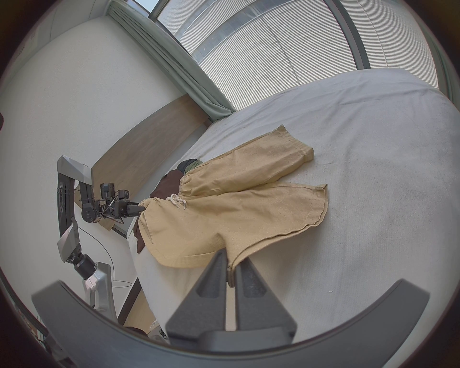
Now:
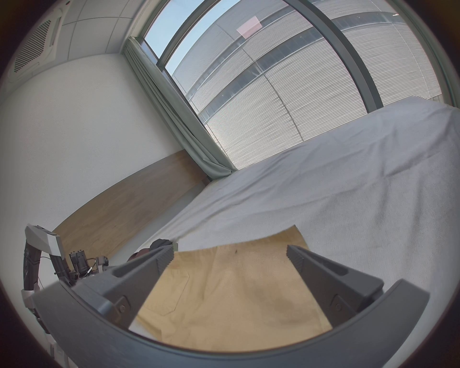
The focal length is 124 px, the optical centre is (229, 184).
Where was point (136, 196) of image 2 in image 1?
[150, 139]
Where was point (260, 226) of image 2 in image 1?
[262, 131]
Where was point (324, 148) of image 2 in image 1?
[309, 91]
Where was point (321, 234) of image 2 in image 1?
[296, 127]
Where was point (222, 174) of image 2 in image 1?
[223, 114]
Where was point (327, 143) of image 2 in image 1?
[313, 88]
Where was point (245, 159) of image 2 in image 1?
[244, 101]
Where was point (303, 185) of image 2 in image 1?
[290, 110]
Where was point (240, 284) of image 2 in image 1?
[256, 150]
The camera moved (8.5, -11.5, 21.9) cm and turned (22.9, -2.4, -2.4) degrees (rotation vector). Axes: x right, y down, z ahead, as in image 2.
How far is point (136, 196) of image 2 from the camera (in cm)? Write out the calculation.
Same point in image 1: (150, 139)
Lens distortion: too large to triangulate
Depth ≈ 82.1 cm
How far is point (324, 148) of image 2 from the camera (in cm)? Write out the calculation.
Same point in image 1: (309, 91)
Lens distortion: too large to triangulate
Depth ≈ 46.3 cm
